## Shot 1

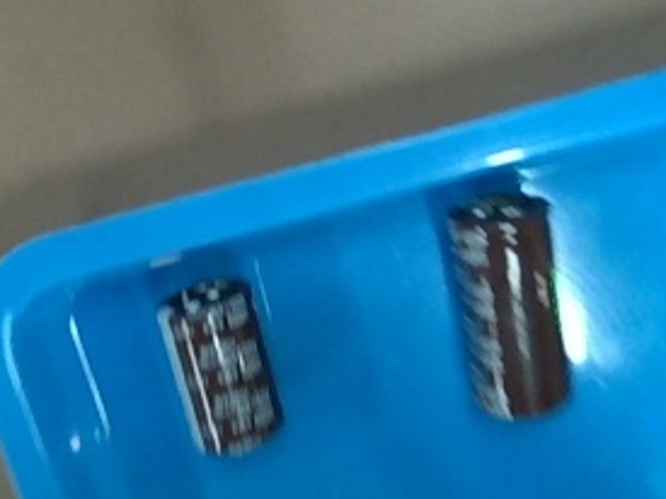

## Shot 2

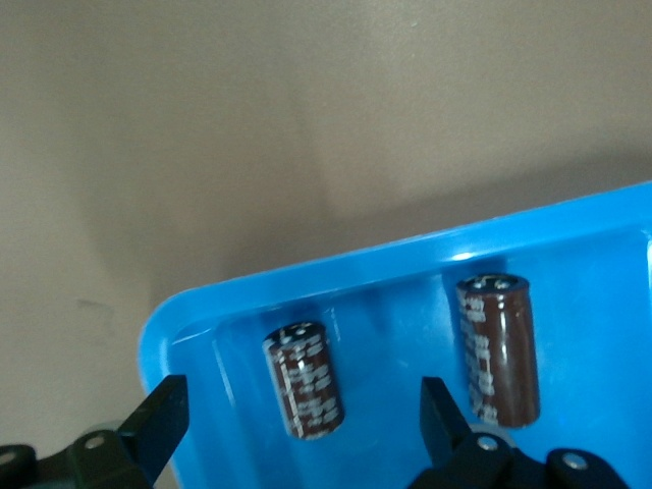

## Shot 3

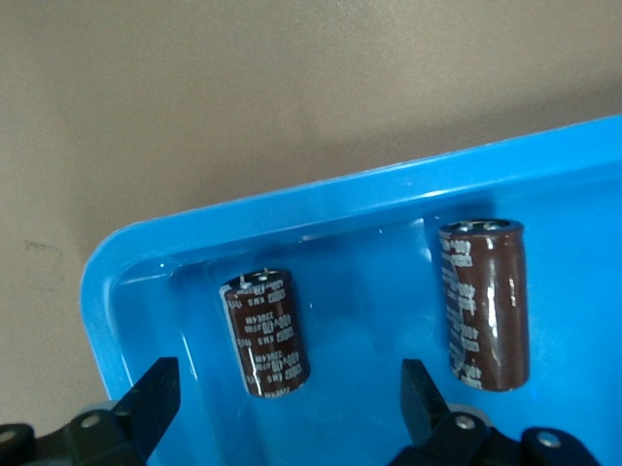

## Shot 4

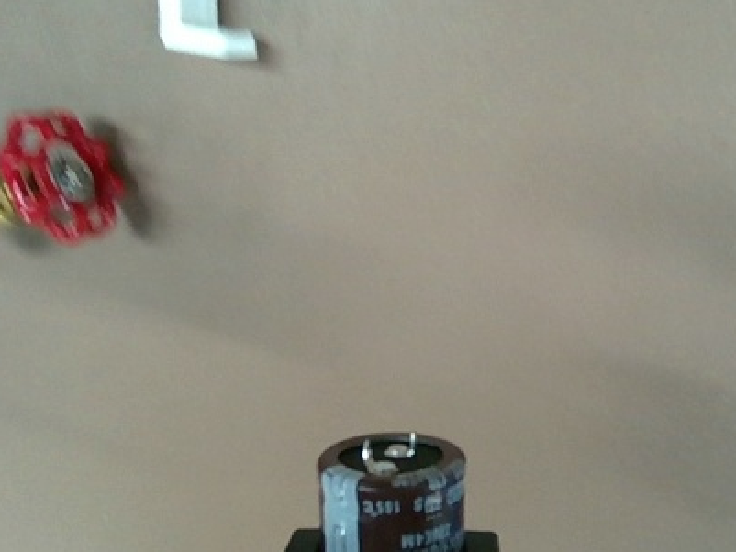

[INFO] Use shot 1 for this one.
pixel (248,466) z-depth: 316mm
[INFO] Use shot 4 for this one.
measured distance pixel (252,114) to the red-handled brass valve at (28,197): 88mm
